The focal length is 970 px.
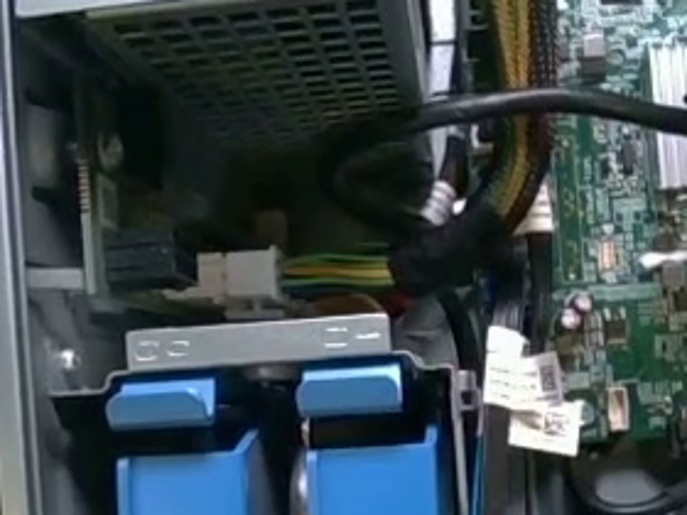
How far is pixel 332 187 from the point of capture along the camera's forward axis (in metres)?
0.253

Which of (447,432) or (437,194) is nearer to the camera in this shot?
(447,432)

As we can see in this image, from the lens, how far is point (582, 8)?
0.303 meters

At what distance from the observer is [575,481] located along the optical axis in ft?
0.927

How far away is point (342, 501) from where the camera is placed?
0.157 metres

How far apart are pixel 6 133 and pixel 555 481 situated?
0.648 feet

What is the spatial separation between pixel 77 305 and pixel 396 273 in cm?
8.0

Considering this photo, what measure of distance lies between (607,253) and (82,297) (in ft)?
0.560

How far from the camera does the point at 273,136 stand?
0.787 ft

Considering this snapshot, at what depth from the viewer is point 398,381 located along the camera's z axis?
0.507ft

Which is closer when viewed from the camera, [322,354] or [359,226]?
[322,354]

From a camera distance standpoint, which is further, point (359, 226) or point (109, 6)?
point (359, 226)

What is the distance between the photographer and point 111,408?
159 mm

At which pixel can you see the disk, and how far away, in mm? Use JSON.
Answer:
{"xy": [374, 506], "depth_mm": 156}

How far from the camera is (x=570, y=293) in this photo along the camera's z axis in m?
0.292

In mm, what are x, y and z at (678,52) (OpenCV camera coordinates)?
(99, -60, 291)

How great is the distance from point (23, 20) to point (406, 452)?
3.73 inches

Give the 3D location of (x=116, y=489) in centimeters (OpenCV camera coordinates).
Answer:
(-4.2, 4.3, 17.6)
